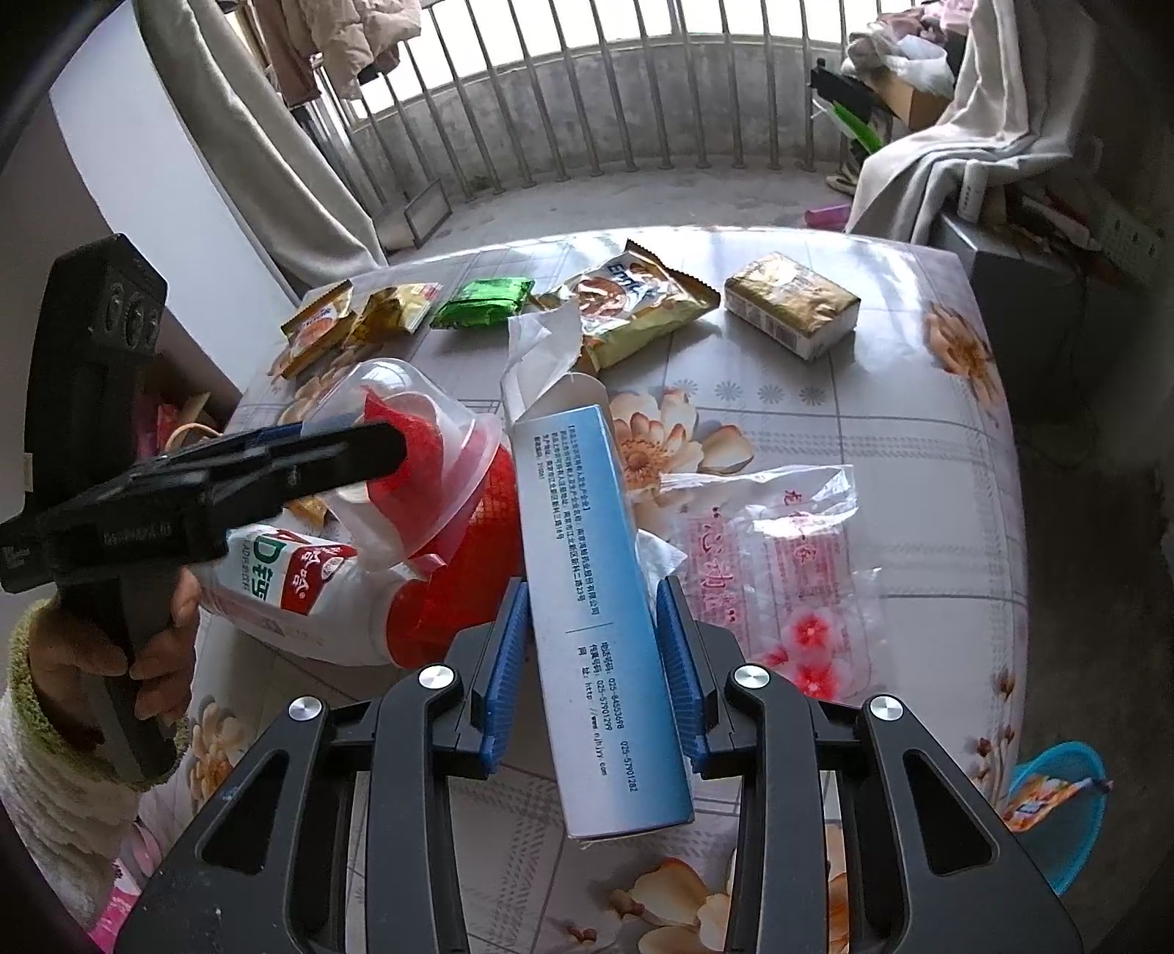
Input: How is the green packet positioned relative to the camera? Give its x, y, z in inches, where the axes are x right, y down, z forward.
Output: (-3.2, -5.1, 11.8)
